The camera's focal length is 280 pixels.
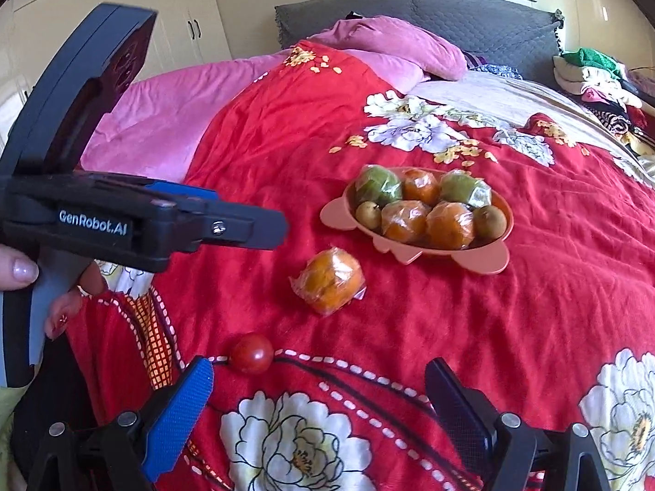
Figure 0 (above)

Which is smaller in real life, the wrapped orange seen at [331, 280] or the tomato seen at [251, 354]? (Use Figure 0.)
The tomato.

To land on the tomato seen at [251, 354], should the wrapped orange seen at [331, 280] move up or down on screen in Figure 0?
Down.

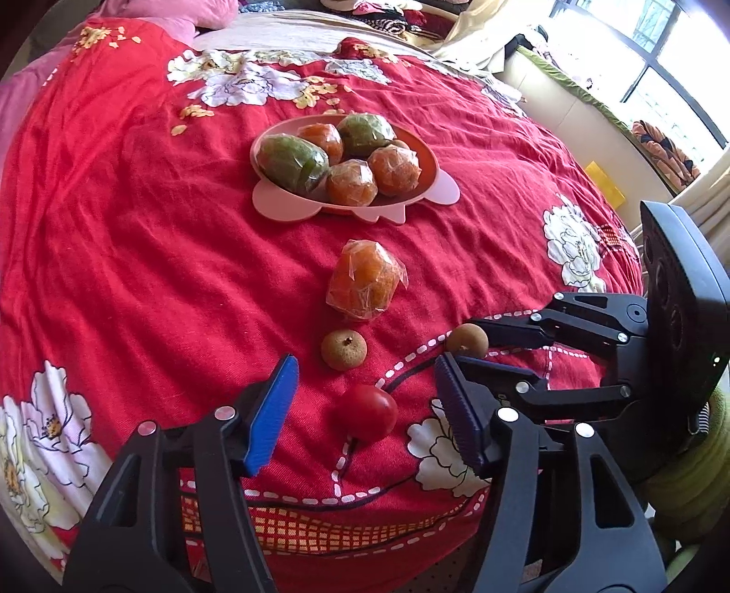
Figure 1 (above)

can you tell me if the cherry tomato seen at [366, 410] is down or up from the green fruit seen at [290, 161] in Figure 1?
Down.

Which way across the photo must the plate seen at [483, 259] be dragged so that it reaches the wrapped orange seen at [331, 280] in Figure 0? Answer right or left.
Left.

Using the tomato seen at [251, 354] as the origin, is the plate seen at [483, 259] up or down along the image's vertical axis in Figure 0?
Up.

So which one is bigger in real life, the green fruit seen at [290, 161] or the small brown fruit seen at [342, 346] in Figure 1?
The green fruit.

